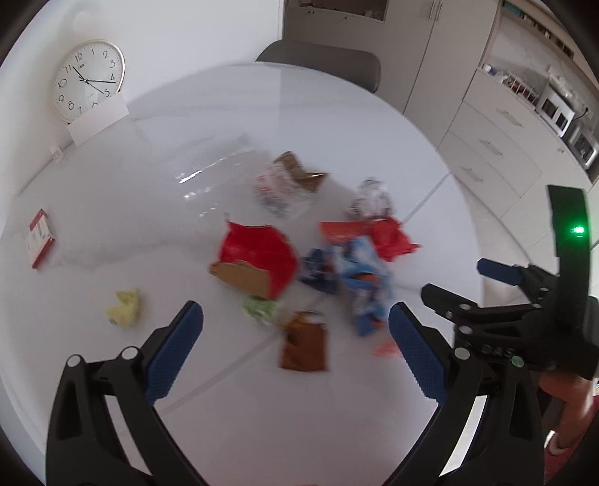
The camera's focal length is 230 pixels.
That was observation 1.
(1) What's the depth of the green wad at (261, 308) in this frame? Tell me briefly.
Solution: 0.216 meters from the camera.
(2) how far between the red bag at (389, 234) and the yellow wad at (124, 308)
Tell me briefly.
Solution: Best guess: 0.316 meters.
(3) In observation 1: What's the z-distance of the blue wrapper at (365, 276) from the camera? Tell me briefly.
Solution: Somewhere near 0.219 meters.
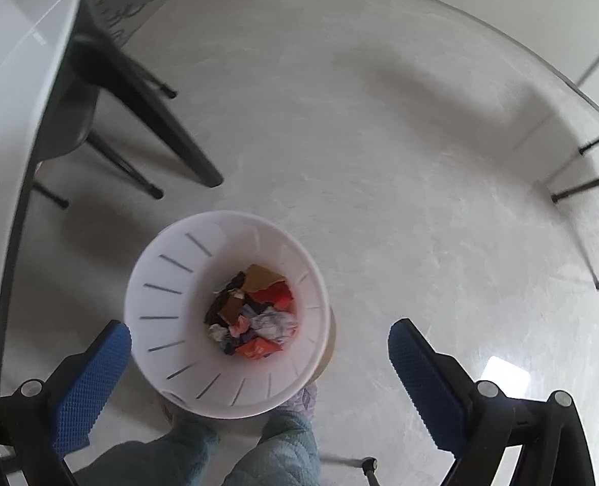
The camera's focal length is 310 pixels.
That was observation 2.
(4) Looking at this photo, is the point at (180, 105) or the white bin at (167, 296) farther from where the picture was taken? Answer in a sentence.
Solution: The point at (180, 105) is farther.
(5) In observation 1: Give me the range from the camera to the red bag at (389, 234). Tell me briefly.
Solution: Looks like 0.250 meters.
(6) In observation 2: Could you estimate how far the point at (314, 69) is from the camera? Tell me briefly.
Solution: Estimated at 1.024 meters.
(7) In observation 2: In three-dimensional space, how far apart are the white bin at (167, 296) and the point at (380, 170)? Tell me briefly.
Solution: Approximately 0.738 meters.
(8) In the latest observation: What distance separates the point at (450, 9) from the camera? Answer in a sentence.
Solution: It's 1.119 meters away.
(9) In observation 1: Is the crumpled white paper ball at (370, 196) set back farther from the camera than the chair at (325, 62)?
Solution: no
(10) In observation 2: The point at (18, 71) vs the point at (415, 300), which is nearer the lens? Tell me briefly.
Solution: Should be the point at (18, 71).
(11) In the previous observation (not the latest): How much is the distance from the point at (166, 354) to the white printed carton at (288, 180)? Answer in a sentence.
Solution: It's about 0.253 meters.
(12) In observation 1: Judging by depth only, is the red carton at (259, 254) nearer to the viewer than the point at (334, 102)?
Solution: yes
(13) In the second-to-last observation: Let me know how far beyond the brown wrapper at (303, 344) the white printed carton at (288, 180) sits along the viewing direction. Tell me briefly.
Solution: Roughly 0.079 meters.
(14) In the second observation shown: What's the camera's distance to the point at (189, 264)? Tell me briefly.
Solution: Roughly 0.455 meters from the viewpoint.
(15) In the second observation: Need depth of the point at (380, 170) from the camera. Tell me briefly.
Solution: Roughly 0.936 meters.
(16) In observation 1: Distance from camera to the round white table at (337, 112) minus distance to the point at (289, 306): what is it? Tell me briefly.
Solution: By about 0.216 meters.
